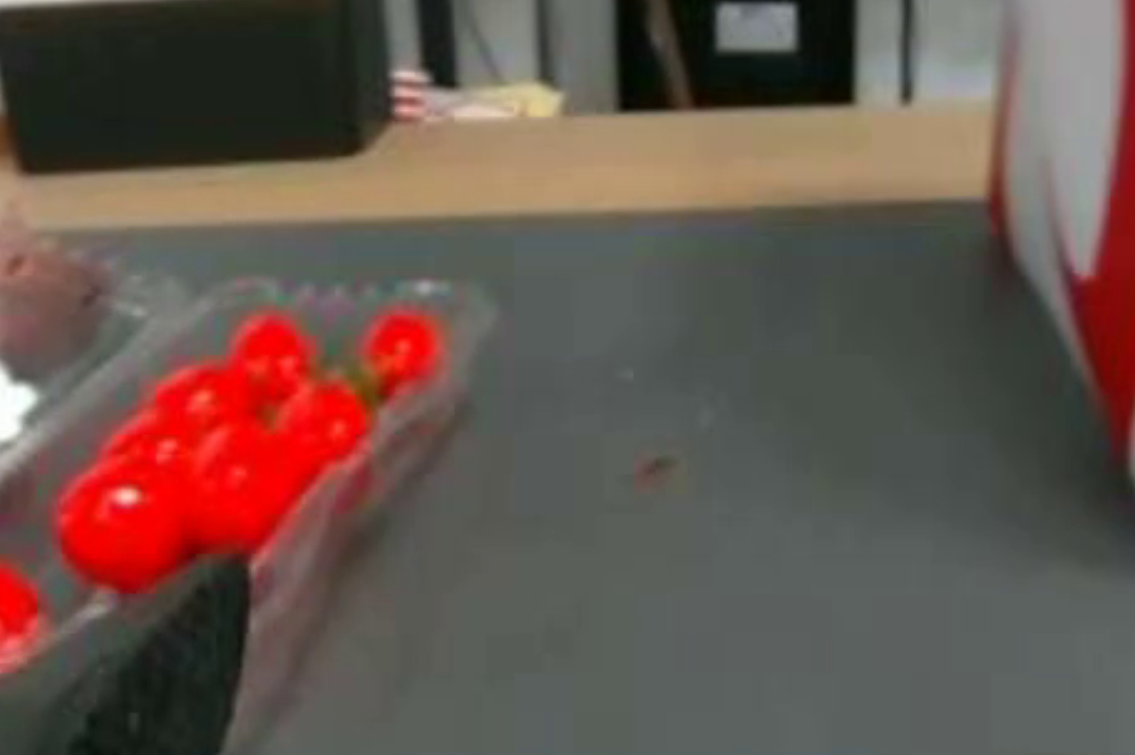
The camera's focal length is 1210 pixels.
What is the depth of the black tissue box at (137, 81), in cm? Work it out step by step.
True size ≈ 24.1 cm
Edges: (2, 89), (389, 69)
Apparent size = √((389 - 2)² + (89 - 69)²) = 388 px
Distance from the camera = focal length · true size / apparent size = 1210 · 24.1 / 388 = 75.2 cm
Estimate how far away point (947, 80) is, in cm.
275.2
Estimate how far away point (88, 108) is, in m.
0.762
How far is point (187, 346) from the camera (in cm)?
39.4
